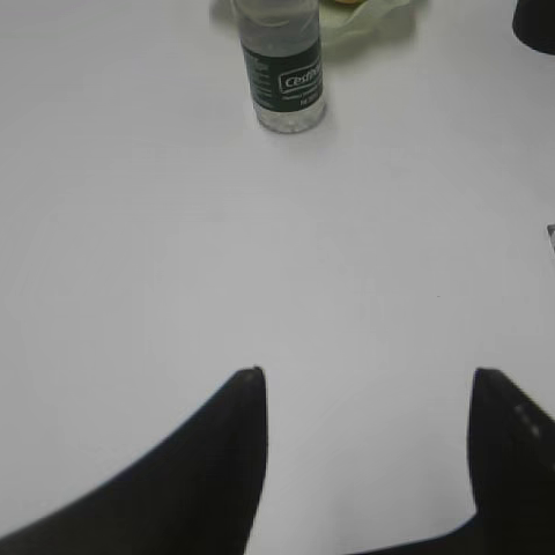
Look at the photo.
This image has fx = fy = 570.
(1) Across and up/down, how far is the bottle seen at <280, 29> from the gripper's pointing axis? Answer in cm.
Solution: 5.5 cm to the left, 8.1 cm up.
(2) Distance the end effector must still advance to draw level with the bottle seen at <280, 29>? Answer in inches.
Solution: 12.5 in.
